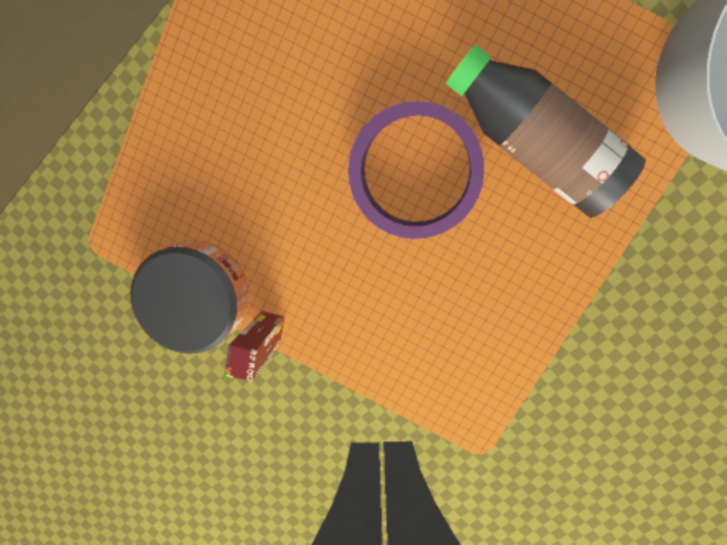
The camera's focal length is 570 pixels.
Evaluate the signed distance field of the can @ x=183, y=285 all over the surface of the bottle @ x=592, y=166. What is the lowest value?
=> 0.205 m.
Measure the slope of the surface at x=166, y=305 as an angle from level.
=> 0 deg.
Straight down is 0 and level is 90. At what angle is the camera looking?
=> 16 deg.
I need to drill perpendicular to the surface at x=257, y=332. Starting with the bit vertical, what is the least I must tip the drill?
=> 90 deg.
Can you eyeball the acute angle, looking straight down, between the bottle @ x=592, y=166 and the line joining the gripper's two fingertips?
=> 39 deg.
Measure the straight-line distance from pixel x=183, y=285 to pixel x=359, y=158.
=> 0.162 m.
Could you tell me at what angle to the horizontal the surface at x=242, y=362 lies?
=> 0 deg.
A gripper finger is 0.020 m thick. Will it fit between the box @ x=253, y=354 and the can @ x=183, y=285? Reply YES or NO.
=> NO.
